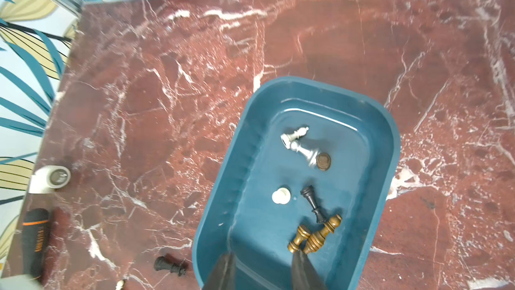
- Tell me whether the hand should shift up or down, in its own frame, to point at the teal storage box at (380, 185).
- Down
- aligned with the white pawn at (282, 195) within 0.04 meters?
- No
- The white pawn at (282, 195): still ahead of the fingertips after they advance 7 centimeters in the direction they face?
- Yes
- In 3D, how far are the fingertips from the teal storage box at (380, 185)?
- 15.7 centimeters
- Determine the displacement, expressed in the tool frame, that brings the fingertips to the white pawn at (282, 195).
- Right: 2.4 centimeters, down: 8.9 centimeters and forward: 15.2 centimeters
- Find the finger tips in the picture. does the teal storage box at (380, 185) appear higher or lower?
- Higher
